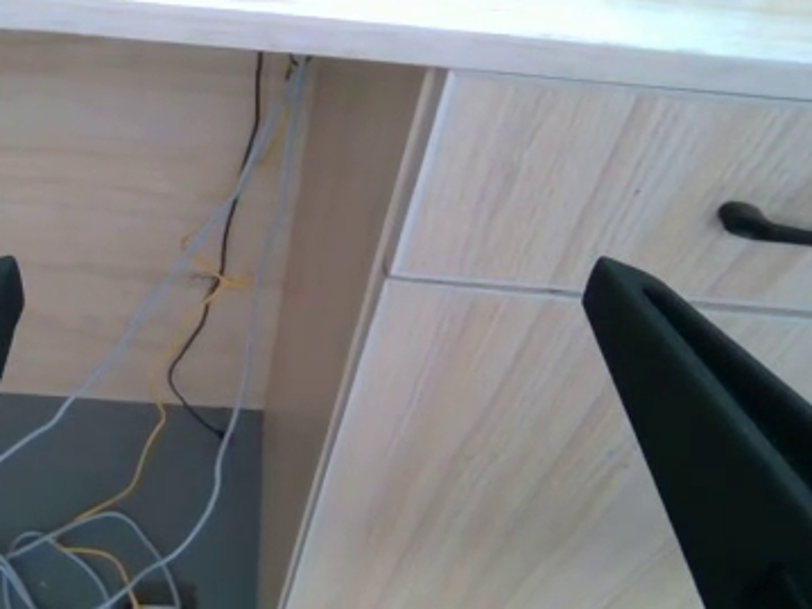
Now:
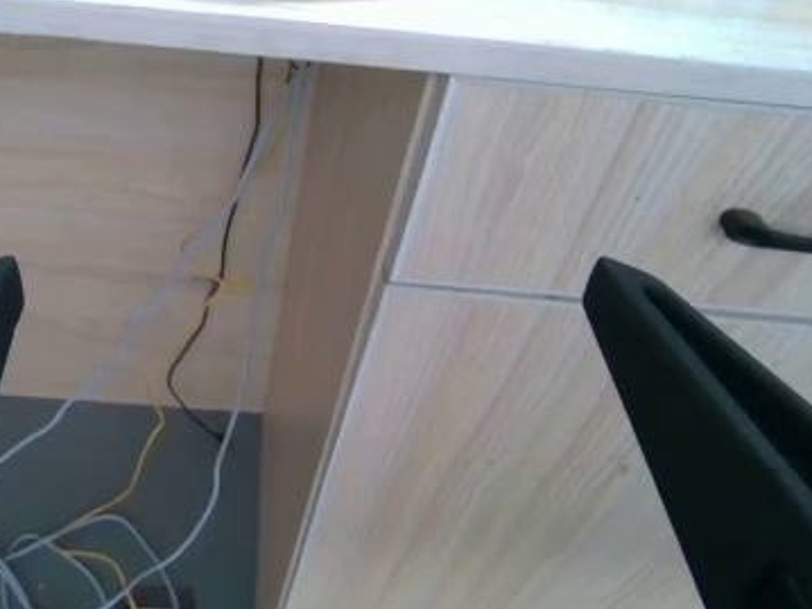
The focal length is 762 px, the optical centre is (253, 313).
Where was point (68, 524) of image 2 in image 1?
[70, 521]
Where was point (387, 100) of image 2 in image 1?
[387, 95]
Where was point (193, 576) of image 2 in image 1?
[195, 572]
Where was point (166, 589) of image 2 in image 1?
[168, 586]
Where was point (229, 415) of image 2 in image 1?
[230, 412]
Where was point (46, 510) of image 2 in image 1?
[47, 507]
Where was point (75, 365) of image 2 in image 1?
[76, 363]
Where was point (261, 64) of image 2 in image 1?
[260, 59]
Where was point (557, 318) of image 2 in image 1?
[556, 312]
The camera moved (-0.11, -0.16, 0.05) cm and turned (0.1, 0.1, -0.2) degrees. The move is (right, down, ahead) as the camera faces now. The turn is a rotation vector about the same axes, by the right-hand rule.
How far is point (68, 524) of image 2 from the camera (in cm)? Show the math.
Same point in image 1: (70, 521)
Lens distortion: small
Corrected for the turn = (70, 521) rotated by (-0.1, -0.1, 0.2) degrees = (68, 522)
Disparity in y = 522 - 524 = -2 px, too small to triangulate
Depth ≈ 119.0 cm
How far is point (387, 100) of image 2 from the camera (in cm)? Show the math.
Same point in image 1: (387, 95)
Lens distortion: small
Corrected for the turn = (387, 95) rotated by (-0.1, -0.1, 0.2) degrees = (386, 97)
Disparity in y = 97 - 100 = -3 px, too small to triangulate
Depth ≈ 43.1 cm
